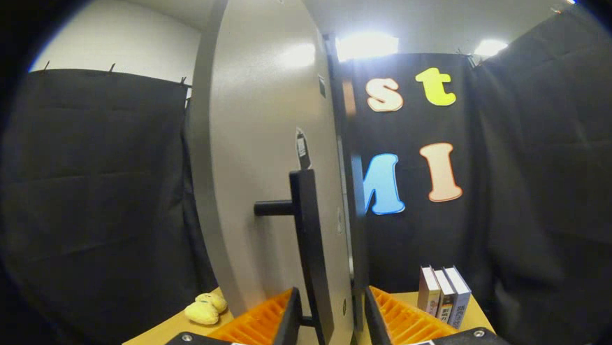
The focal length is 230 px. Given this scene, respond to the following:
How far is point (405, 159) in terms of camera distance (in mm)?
939

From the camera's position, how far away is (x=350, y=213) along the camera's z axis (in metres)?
0.388

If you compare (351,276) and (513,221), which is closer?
(351,276)

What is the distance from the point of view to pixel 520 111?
595 millimetres

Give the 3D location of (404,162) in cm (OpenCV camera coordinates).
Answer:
(43.0, -5.9, 93.9)

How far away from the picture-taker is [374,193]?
97.5cm

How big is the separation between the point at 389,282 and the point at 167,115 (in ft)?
5.397

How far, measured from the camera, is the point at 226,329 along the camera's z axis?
0.253ft

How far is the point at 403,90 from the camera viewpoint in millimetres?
972

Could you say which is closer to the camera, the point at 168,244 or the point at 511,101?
the point at 511,101

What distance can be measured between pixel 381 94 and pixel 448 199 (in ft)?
2.110

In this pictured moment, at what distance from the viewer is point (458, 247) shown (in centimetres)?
79.7

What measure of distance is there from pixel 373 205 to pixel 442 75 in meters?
0.834

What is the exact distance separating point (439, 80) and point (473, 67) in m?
0.229

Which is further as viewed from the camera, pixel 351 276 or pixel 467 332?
pixel 351 276

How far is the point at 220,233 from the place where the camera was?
104mm

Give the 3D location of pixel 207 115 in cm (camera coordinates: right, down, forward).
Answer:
(-5.0, -3.3, 10.6)

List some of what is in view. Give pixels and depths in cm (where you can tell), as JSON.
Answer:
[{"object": "grey cabinet door", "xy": [264, 162]}, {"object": "dark bar handle", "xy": [310, 254]}, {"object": "black cloth wall", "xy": [91, 212]}, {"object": "short stub", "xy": [274, 208], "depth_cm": 13.0}, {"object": "small sticker", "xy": [302, 145]}, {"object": "yellow plush toy", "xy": [205, 309], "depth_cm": 62.3}]
